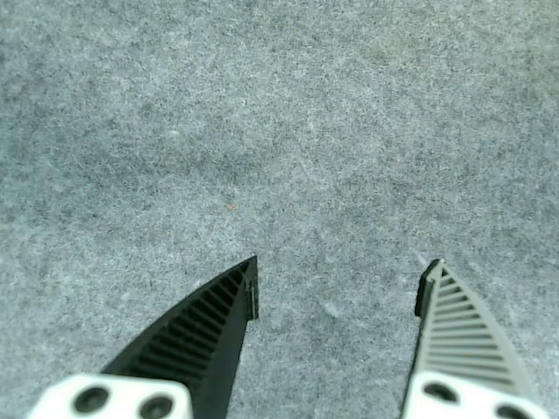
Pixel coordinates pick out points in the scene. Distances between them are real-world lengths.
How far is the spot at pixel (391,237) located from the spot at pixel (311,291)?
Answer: About 46 mm
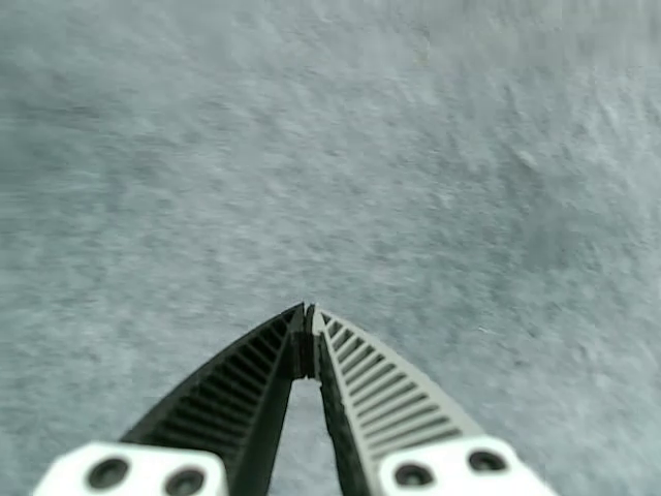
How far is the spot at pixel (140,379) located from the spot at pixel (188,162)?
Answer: About 107 mm
